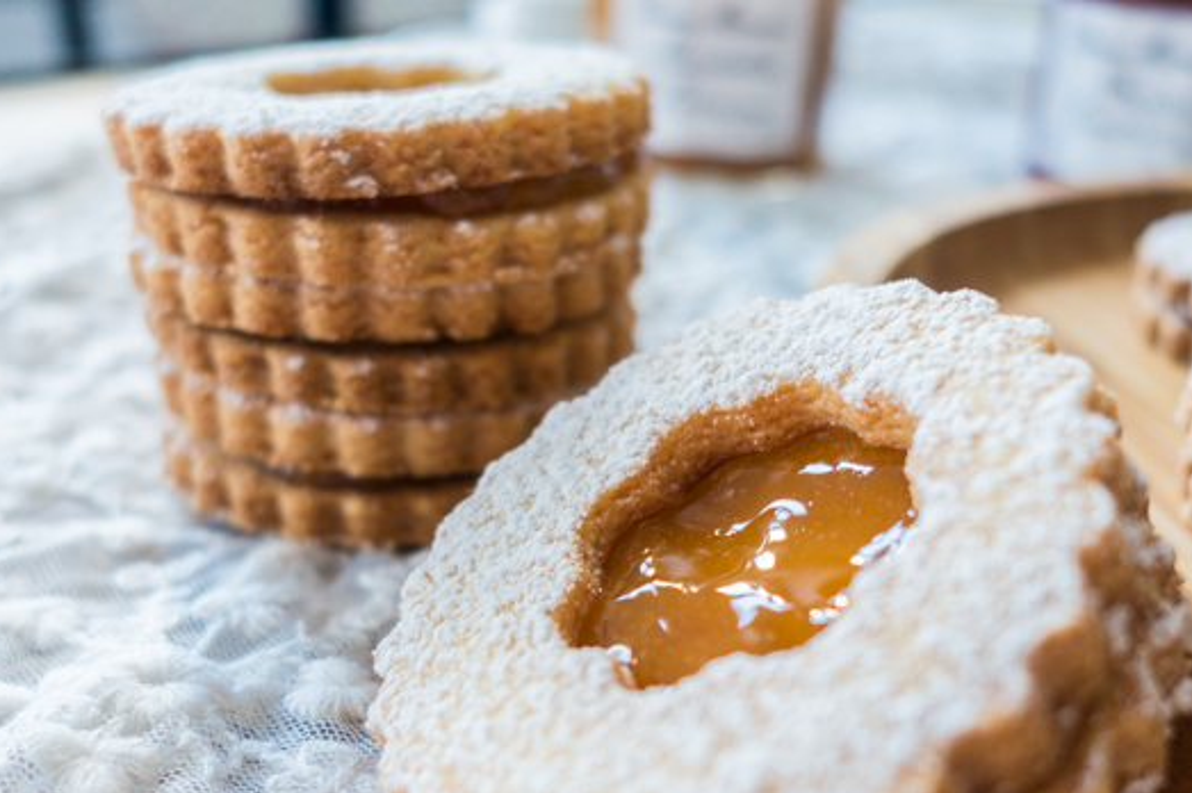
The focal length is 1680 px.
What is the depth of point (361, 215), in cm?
18.3
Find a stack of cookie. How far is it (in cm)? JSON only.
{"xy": [377, 267], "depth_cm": 18.4}
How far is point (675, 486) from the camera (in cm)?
16.3
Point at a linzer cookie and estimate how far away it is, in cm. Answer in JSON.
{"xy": [789, 652], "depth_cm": 13.3}
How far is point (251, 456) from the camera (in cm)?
20.3
